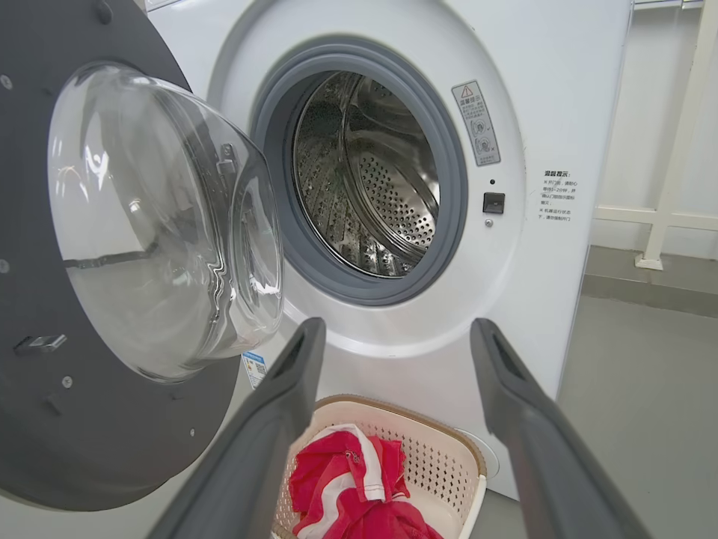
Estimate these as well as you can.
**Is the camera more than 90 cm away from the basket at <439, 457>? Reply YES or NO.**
NO

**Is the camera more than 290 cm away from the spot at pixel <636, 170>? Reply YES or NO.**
NO

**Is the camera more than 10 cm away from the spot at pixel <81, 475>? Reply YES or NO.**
YES

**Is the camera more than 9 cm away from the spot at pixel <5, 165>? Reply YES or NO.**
YES

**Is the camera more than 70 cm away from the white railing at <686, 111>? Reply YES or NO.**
YES

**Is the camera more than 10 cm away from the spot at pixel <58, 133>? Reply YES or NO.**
YES

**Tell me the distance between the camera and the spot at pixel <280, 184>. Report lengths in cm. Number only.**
60.4

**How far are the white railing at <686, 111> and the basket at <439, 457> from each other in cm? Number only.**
114.3

